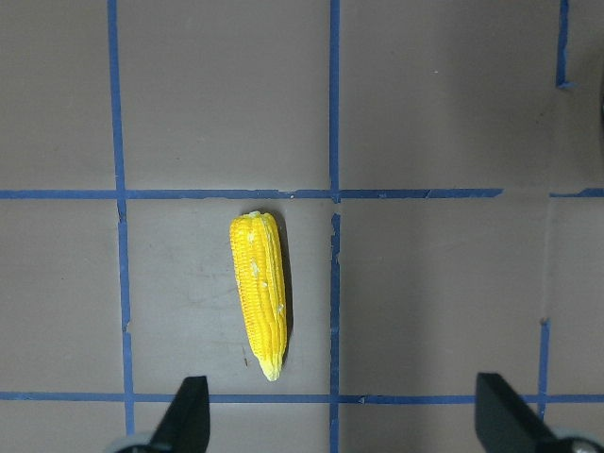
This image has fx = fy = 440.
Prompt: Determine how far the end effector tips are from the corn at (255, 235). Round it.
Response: 12 inches

